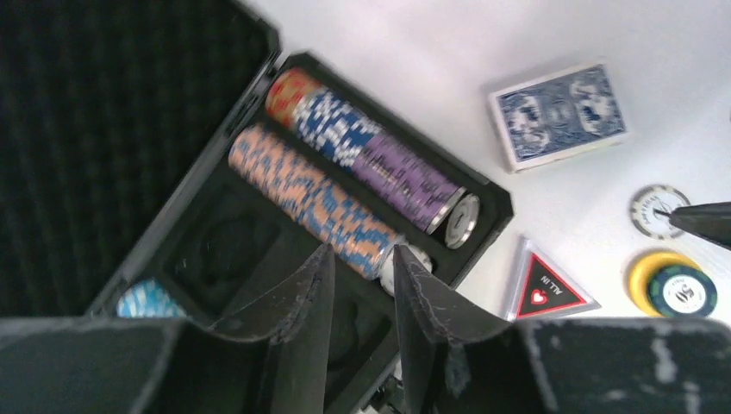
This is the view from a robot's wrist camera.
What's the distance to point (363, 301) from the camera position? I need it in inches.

Close to 10.6 inches.

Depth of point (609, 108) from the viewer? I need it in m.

It's about 0.274 meters away.

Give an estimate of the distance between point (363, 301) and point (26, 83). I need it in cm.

approx 28.0 centimeters

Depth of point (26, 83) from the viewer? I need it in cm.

Roughly 25.4 centimeters.

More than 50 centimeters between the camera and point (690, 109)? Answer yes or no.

No

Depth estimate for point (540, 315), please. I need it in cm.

28.1 centimeters.

